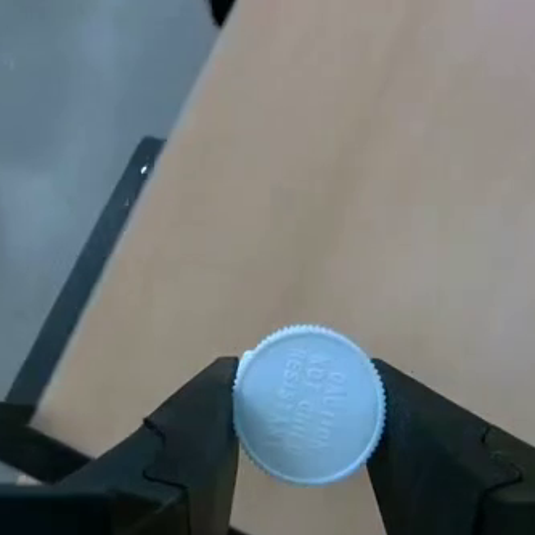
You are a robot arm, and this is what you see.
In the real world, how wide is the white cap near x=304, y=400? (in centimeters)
2.5 centimeters
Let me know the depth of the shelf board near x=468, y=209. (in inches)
6.2 inches
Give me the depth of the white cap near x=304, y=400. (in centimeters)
8.4 centimeters
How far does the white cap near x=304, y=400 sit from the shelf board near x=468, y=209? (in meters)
0.103 meters
